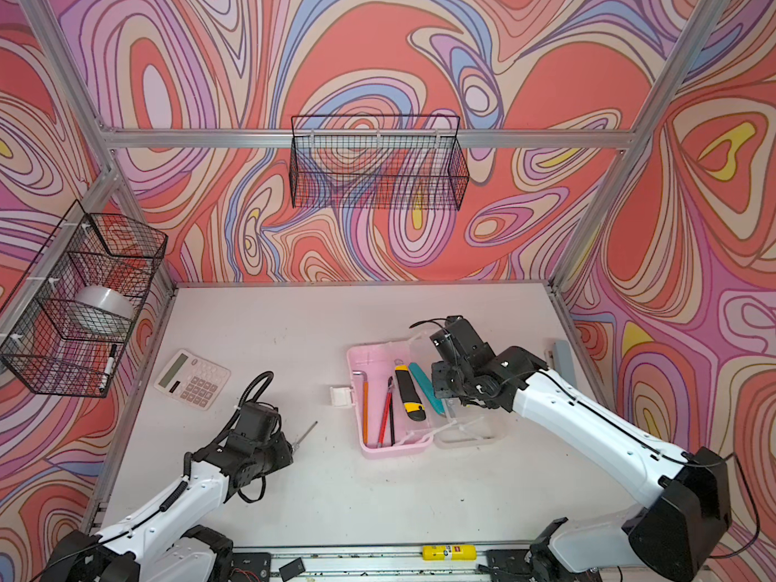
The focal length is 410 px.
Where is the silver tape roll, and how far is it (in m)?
(96, 300), 0.749 m
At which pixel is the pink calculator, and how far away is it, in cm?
(189, 377), 99.9 cm
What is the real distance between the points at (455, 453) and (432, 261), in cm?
57.7
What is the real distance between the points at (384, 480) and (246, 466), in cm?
35.4
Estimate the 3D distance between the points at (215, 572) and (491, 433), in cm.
62.3
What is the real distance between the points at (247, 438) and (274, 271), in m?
0.667
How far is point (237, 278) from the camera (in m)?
1.261
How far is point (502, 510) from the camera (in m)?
0.827
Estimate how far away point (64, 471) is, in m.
0.805
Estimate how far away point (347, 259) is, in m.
1.221
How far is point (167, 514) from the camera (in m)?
0.496
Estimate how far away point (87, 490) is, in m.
0.876
